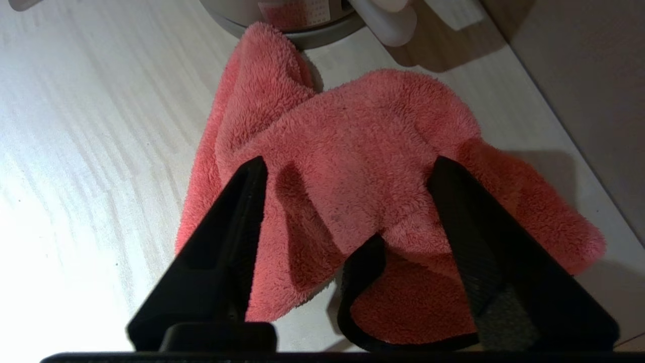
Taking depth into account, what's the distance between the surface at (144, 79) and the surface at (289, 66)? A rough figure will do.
approx. 119 mm
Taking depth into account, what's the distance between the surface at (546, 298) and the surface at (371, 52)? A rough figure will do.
approx. 176 mm
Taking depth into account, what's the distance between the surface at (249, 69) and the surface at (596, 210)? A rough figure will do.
approx. 205 mm
